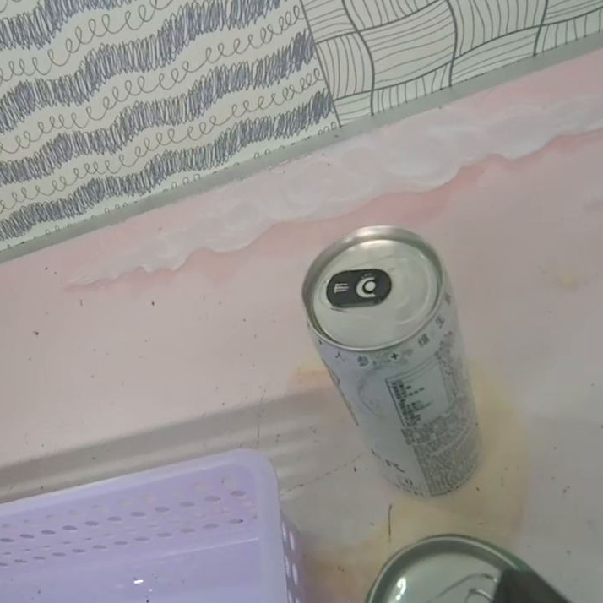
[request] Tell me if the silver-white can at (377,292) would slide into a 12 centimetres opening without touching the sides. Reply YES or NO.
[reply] YES
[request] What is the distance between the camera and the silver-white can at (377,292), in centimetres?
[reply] 21.5 centimetres
